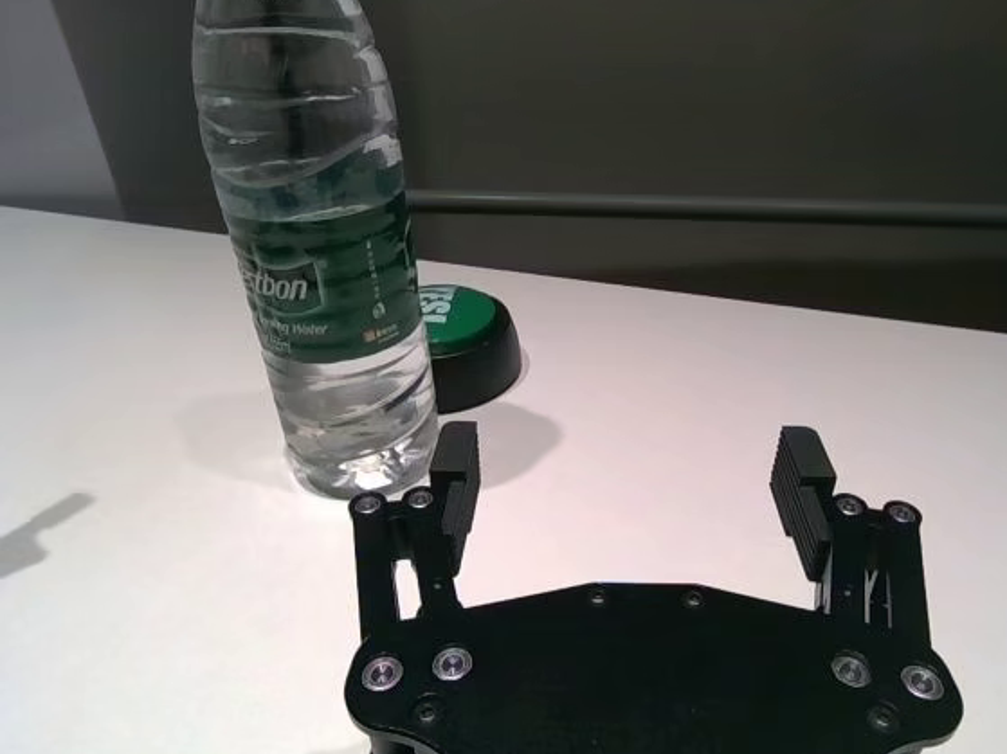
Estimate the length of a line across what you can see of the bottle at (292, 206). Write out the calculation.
Physical size ≈ 5.8 cm
Endpoints: (224, 217), (405, 189)
Size in pixels = √((405 - 224)² + (217 - 189)²) = 183 px
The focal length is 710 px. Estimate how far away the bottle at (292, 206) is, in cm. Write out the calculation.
Depth = focal length × physical size / size in pixels = 710 × 5.8 / 183 = 22.5 cm
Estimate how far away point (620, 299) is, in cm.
44.0
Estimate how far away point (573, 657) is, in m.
0.101
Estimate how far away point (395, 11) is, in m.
0.832
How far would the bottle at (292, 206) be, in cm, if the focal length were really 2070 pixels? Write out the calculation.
Depth = focal length × physical size / size in pixels = 2070 × 5.8 / 183 = 65.6 cm
